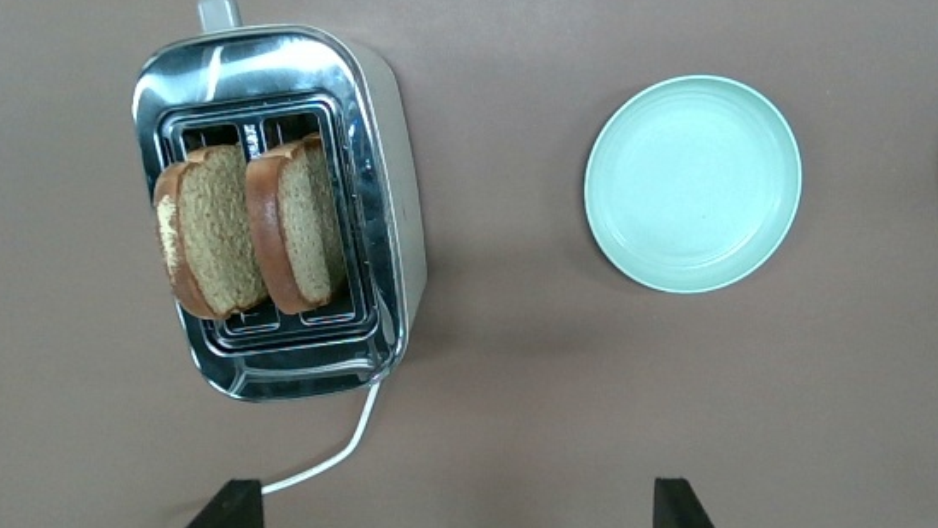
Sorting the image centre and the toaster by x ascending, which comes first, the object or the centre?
The object
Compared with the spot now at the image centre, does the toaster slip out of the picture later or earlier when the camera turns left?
Later
